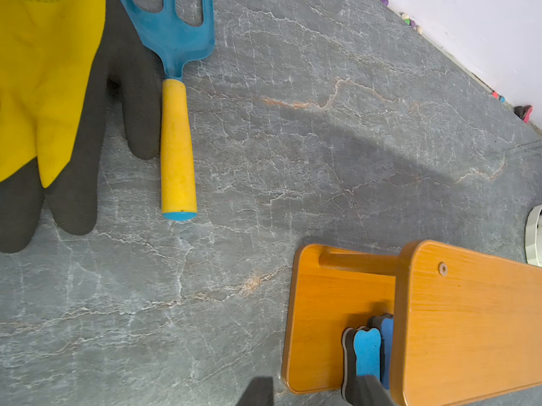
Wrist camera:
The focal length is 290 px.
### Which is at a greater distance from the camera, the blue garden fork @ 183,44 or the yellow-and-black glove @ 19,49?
The blue garden fork.

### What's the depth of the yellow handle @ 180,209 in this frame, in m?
0.212 metres.

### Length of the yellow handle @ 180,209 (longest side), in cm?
10.3 centimetres.

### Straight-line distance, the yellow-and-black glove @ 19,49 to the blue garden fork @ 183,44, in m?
0.104 metres.

